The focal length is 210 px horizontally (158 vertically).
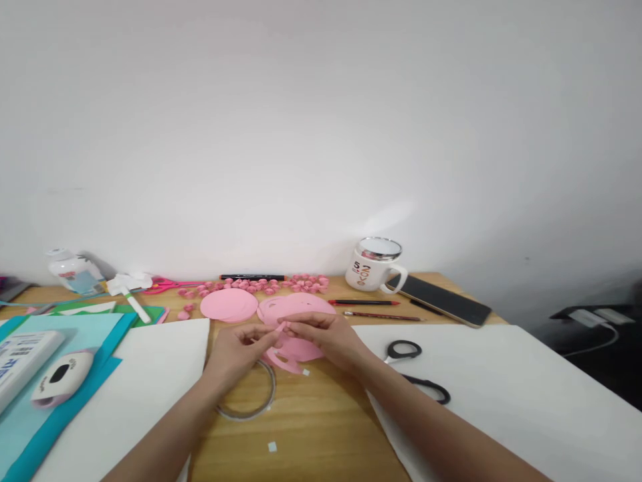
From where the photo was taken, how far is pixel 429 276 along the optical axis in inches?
22.63

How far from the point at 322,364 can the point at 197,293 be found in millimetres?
275

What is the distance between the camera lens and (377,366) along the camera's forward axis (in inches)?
10.75

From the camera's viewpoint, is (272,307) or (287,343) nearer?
(287,343)

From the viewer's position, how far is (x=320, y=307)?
1.377 feet

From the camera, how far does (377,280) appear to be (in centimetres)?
46.0

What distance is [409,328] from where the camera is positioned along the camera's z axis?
1.316 feet

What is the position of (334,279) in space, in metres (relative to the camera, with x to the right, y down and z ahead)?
(0.026, 0.114, 0.500)

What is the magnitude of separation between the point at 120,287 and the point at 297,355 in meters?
0.391

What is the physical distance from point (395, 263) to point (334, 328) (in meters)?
0.205

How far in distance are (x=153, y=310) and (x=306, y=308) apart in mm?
287

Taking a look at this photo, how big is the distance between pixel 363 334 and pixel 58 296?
0.615 meters

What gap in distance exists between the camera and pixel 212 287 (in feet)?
1.337

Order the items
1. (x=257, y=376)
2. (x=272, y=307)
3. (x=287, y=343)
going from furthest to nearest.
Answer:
1. (x=272, y=307)
2. (x=287, y=343)
3. (x=257, y=376)

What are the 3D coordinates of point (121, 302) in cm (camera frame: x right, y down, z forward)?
(-38.0, 15.9, 32.6)

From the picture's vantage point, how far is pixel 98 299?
1.062 feet

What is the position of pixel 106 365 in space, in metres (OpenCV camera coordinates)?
(-0.293, 0.231, 0.227)

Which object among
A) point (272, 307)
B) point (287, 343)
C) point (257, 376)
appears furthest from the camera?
point (272, 307)

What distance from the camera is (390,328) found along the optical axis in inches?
15.50

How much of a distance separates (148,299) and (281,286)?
0.903ft

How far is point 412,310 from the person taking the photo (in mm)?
457
